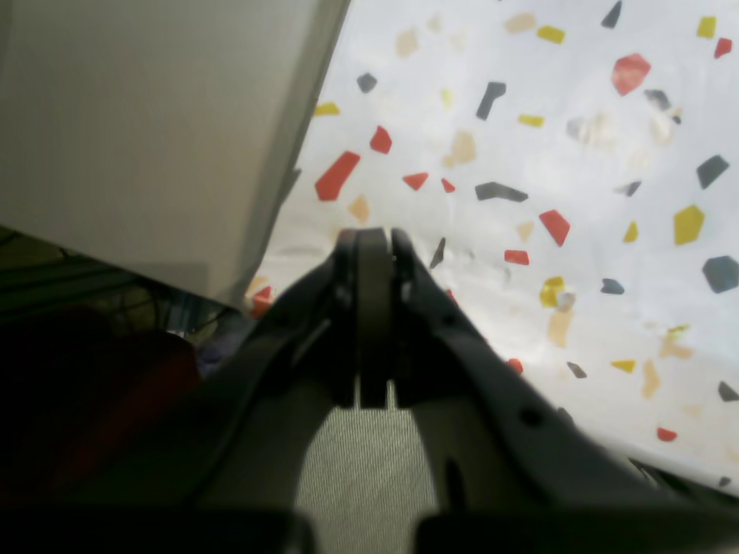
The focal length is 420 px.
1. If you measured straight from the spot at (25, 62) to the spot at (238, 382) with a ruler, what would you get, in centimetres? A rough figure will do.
19
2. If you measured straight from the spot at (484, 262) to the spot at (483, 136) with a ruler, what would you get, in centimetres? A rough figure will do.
5
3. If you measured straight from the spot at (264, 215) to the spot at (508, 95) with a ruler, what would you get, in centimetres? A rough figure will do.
10
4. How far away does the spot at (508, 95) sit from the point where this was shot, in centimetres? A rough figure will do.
16
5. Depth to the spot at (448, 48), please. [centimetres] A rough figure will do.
15
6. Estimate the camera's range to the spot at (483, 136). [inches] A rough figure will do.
6
